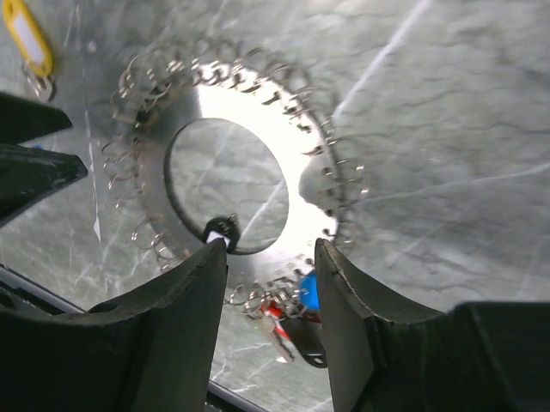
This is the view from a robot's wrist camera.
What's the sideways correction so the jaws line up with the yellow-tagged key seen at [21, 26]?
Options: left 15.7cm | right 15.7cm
left 15.7cm
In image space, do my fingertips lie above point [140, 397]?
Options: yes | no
yes
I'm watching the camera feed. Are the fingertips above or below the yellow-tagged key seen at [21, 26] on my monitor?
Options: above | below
below
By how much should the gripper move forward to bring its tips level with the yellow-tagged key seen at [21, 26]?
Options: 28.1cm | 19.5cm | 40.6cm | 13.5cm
13.5cm
